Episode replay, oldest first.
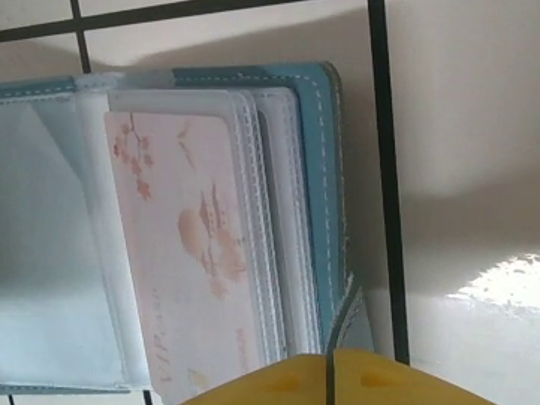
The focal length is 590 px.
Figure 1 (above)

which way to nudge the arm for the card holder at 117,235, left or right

left

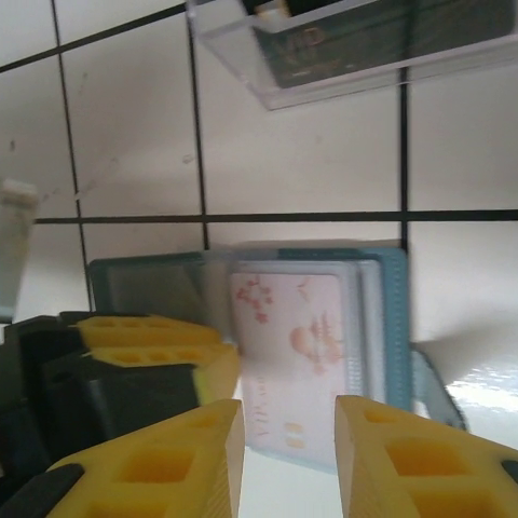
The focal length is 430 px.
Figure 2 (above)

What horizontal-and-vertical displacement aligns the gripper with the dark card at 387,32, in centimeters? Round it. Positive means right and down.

(+3, -8)

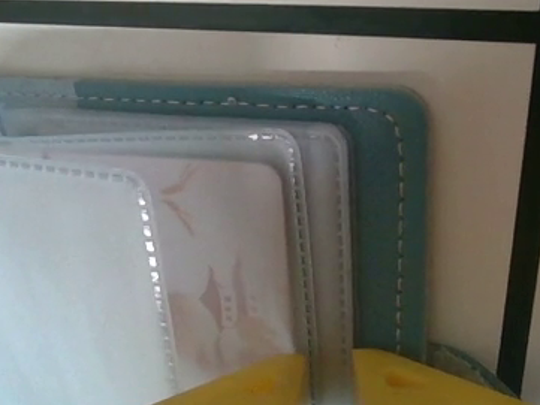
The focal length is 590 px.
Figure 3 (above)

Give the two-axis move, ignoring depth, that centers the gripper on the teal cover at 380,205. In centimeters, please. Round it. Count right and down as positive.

(+1, -3)

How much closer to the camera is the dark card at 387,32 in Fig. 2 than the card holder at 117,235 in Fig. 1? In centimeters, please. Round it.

3

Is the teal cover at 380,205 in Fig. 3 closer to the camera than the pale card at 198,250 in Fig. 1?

Yes.

